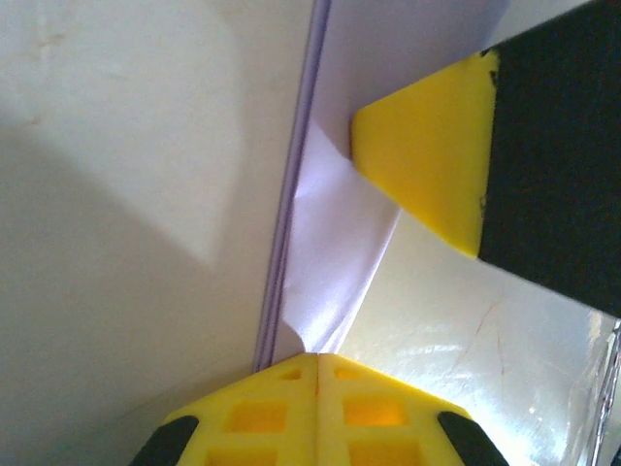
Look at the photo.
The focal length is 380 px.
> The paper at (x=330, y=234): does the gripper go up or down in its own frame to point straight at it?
Up.
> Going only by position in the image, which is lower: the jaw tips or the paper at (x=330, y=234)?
The jaw tips.
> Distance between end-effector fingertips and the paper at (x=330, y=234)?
About 35 millimeters.
